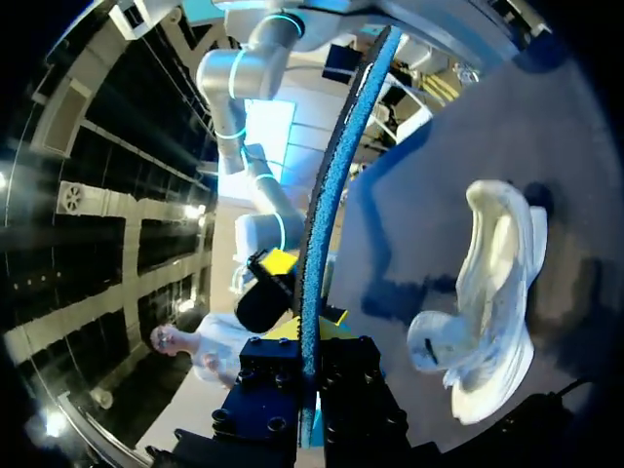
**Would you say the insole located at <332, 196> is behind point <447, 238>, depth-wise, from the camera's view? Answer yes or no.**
no

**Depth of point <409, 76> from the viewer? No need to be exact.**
170 centimetres

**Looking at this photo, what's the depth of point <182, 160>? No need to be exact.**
422 centimetres

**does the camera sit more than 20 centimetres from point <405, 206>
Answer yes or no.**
yes

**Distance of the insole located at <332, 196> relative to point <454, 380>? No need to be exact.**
26 centimetres

